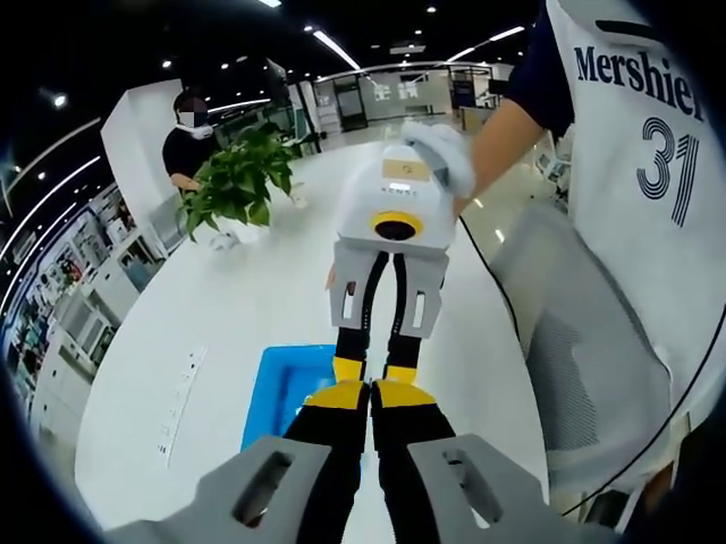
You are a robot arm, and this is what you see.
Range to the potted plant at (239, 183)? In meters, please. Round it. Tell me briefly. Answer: Roughly 0.50 m.
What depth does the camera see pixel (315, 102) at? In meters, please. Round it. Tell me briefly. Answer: It's 5.38 m away.
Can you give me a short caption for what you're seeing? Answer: Two grippers meeting over a white office table
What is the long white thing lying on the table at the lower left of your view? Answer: A power strip
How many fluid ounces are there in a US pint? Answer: There are 16 US fluid ounces in a US pint.
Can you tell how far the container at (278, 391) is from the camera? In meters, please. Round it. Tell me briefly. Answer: 0.31 m or so.
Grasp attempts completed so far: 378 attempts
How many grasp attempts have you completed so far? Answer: 378 attempts
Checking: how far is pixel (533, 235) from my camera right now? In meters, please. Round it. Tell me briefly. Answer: The depth is 0.34 m.
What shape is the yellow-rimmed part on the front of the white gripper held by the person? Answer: Round
